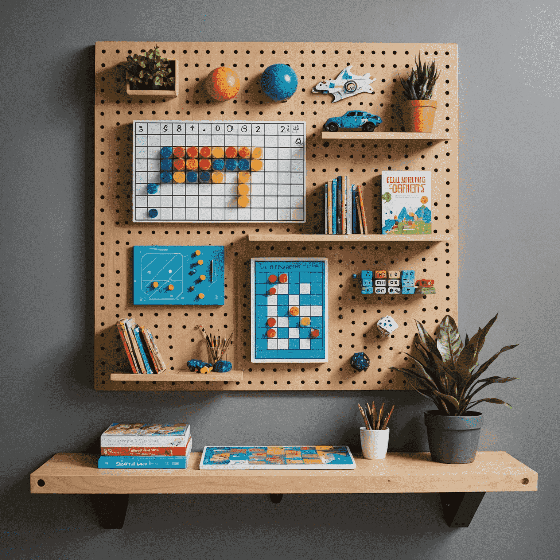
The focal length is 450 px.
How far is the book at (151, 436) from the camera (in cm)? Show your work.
Endpoints: (101, 435), (190, 434)
True span ≈ 31.0 cm
Span in pixels = √((190 − 101)² + (435 − 434)²) = 89 px
Distance from the camera = focal length × true span ÷ span in pixels = 450 × 31.0 ÷ 89 = 156.7 cm
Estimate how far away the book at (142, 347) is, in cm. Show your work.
Endpoints: (136, 325), (151, 373)
True span ≈ 18.3 cm
Span in pixels = √((151 − 136)² + (373 − 325)²) = 50 px
Distance from the camera = focal length × true span ÷ span in pixels = 450 × 18.3 ÷ 50 = 164.7 cm
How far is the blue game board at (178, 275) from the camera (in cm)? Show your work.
Endpoints: (133, 275), (224, 275)
True span ≈ 35.1 cm
Span in pixels = 224 − 133 = 91 px
Distance from the camera = focal length × true span ÷ span in pixels = 450 × 35.1 ÷ 91 = 173.6 cm
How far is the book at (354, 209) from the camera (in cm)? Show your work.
Endpoints: (354, 184), (355, 233)
True span ≈ 18.2 cm
Span in pixels = √((355 − 354)² + (233 − 184)²) = 49 px
Distance from the camera = focal length × true span ÷ span in pixels = 450 × 18.2 ÷ 49 = 167.1 cm
